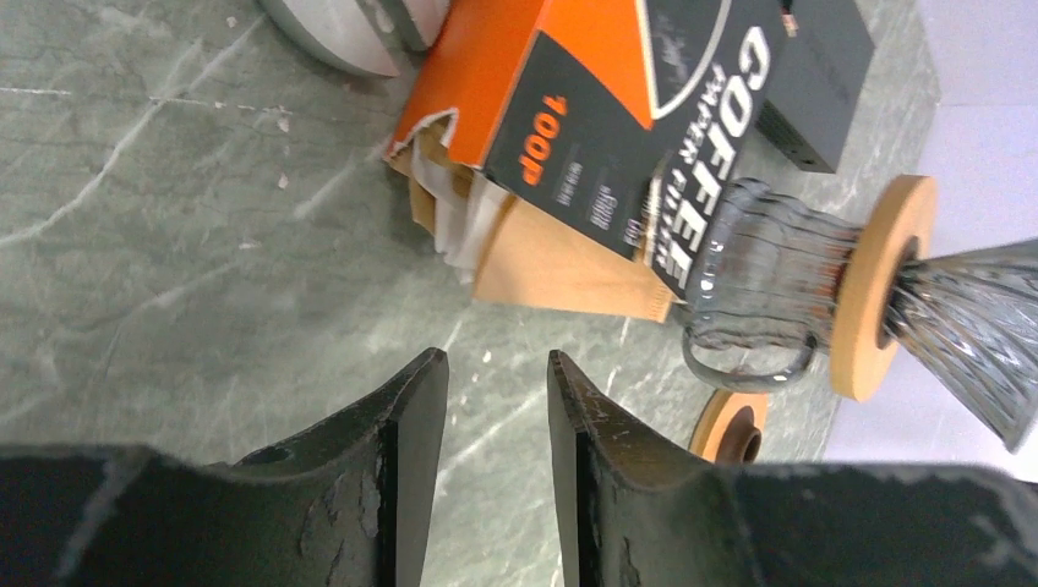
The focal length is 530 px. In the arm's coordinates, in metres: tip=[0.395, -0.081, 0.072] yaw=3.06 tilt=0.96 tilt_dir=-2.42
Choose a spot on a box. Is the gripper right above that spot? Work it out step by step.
Box: pixel (589, 97)
Spot straight below the gripper: (386, 314)
Offset right in the picture: about 0.034 m
Offset up in the picture: about 0.073 m
Picture right, in the arm's axes = (cos(yaw), sin(yaw)) = (cos(3.06), sin(3.06)) = (-0.997, 0.082)
Picture up, in the arm's axes = (-sin(yaw), cos(yaw)) = (-0.082, -0.997)
Move = offset right * picture right + offset up * picture up = 0.034 * (-0.997, 0.082) + 0.073 * (-0.082, -0.997) = (-0.040, -0.070) m
New position = tip + move = (0.395, -0.081) + (-0.040, -0.070) = (0.355, -0.151) m
Length of the move = sqrt((-0.040)^2 + (-0.070)^2) = 0.081 m
Lined up (within 0.02 m)? 0.081 >= 0.02, so no
